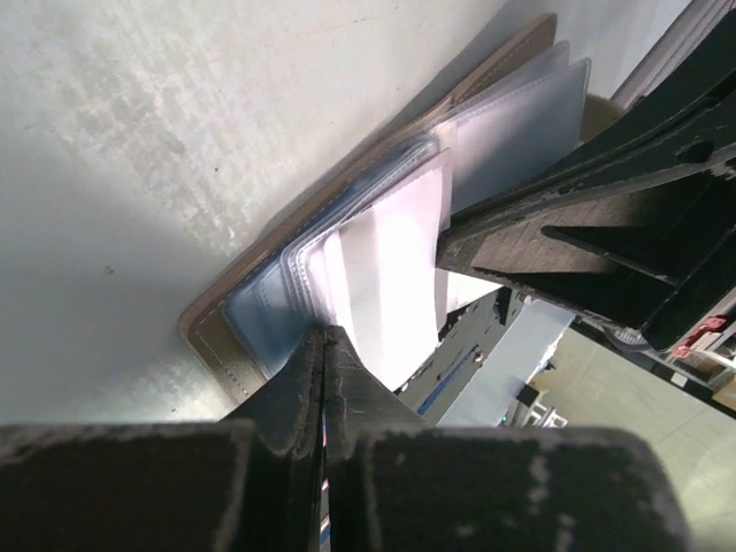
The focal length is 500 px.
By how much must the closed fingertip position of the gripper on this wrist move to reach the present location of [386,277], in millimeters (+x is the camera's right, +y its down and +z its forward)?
(19, -18, 12)

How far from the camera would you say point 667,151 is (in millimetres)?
158

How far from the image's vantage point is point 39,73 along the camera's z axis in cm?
6.5

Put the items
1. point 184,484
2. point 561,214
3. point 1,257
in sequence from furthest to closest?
point 561,214, point 1,257, point 184,484

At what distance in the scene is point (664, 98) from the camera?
171mm

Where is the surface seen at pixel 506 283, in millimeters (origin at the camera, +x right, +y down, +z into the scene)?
(49, 3, 182)

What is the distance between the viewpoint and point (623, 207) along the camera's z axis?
6.65 inches

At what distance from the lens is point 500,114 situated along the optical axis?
0.572 feet

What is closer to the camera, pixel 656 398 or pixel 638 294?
pixel 638 294

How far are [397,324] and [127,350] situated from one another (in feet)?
0.33

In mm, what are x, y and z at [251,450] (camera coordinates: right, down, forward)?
(-9, 13, 35)

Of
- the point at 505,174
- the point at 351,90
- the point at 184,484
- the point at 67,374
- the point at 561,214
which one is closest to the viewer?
the point at 184,484

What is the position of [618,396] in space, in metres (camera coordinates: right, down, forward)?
(2.080, 1.006, 4.276)

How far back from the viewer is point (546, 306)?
547 mm

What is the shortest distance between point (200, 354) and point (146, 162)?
51mm

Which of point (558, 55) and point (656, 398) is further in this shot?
point (656, 398)

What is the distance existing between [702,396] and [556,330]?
3.89 metres

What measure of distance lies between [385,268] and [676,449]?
4.85 metres

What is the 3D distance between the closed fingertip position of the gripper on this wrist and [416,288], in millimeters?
44

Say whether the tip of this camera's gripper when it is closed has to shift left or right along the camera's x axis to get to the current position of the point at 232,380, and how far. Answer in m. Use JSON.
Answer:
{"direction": "left", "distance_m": 0.023}

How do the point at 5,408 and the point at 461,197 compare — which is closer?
the point at 5,408

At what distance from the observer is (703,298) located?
169 millimetres

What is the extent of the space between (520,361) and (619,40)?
0.40m

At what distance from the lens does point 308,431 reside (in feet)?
0.23

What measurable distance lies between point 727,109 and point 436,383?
0.708 ft

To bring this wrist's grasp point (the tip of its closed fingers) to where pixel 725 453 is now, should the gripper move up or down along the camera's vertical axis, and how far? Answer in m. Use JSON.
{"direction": "down", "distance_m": 1.341}

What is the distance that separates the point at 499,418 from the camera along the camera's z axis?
0.75 meters
